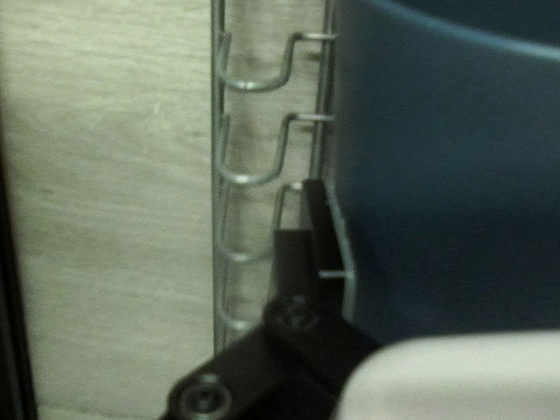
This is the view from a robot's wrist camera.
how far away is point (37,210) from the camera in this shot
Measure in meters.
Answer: 0.236
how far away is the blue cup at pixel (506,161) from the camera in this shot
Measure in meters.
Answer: 0.110
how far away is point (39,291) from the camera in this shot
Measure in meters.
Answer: 0.259
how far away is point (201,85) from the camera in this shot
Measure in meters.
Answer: 0.203
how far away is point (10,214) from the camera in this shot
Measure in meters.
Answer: 0.238
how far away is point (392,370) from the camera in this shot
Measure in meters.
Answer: 0.082
